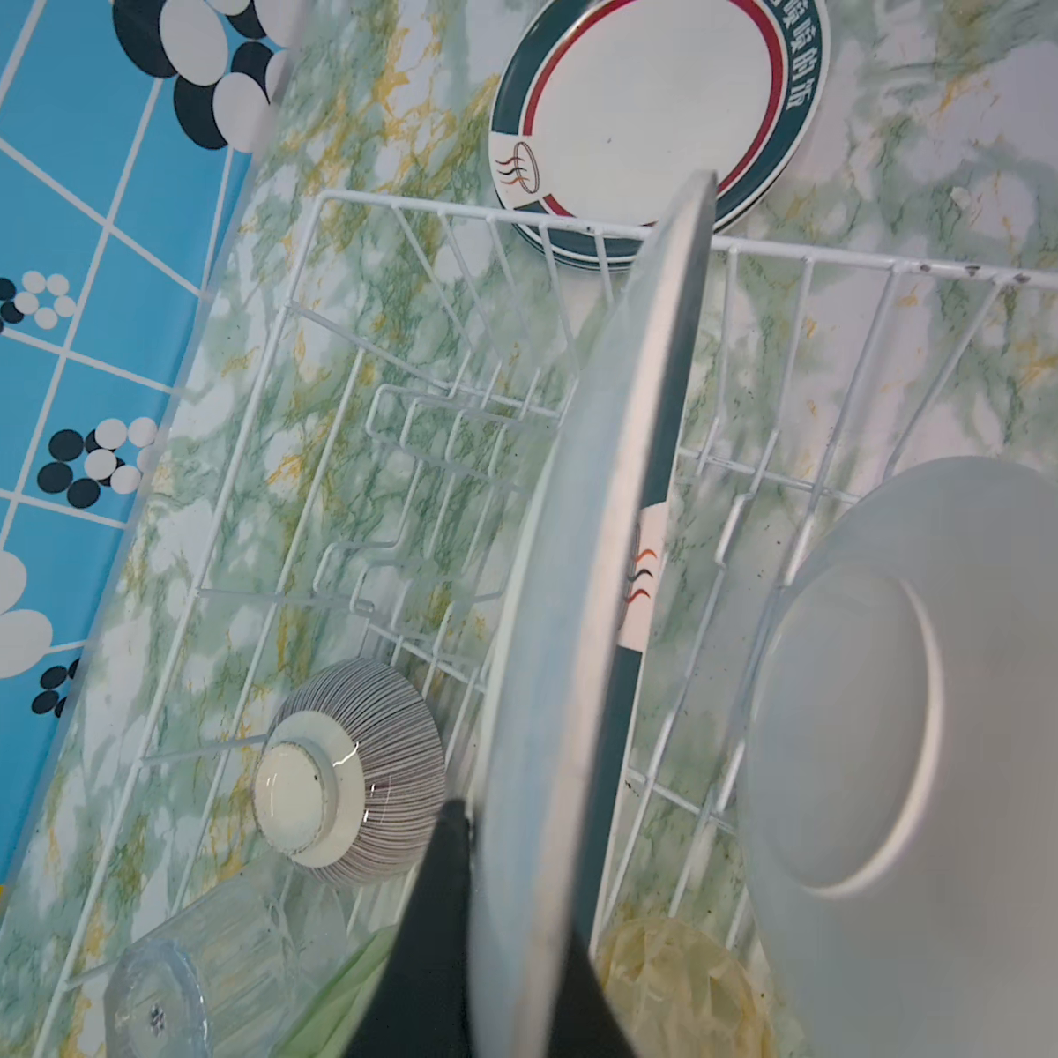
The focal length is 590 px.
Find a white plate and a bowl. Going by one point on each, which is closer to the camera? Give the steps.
White plate: pixel (644, 90), depth ~ 34.1 cm
Bowl: pixel (350, 784), depth ~ 29.3 cm
Depths: 29.3 < 34.1
Closer: bowl
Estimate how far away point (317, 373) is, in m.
0.433
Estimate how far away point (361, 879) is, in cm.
30.4
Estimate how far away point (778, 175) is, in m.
0.289
